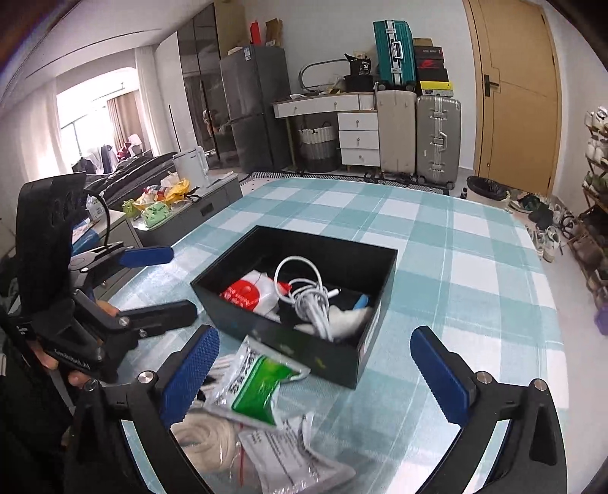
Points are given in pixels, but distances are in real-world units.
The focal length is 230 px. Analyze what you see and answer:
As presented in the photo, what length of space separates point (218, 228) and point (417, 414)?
47.2cm

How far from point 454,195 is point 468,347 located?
1.657 m

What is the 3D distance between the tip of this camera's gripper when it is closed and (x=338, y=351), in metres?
0.036

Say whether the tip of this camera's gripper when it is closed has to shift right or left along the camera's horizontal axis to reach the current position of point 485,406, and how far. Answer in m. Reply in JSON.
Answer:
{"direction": "right", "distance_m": 0.052}

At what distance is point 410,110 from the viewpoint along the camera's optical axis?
1354 millimetres

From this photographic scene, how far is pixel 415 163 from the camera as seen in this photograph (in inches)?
63.58

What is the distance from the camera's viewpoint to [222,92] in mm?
1974

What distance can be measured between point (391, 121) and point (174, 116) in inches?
115.17

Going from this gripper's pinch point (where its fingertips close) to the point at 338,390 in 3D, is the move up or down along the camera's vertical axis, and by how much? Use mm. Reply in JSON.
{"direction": "down", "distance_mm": 78}

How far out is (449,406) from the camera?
0.063m

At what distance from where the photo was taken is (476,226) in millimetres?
369

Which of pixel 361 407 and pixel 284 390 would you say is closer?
pixel 361 407

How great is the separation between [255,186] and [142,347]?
1.986m

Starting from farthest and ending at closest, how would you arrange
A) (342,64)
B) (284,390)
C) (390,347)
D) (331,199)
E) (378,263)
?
(342,64) > (331,199) > (378,263) > (390,347) > (284,390)

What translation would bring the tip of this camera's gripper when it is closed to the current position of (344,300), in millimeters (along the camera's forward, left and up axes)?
(138, -33, -6)

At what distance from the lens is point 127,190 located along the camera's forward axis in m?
1.286

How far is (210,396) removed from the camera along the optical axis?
0.544 feet

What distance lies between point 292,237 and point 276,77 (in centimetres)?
245.1

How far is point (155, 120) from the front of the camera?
2371mm

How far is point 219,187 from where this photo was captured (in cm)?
105.1

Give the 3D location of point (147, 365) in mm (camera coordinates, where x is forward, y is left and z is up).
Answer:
(213, 209, -127)

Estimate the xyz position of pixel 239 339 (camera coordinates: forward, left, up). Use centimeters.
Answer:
(23.7, 8.3, -8.3)

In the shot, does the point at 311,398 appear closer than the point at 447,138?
Yes

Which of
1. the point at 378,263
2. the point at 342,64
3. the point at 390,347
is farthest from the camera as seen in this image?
the point at 342,64

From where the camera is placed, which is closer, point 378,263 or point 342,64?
point 378,263

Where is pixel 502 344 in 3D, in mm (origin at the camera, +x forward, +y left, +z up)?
(186, -207, -90)

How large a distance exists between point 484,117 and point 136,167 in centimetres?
318.5
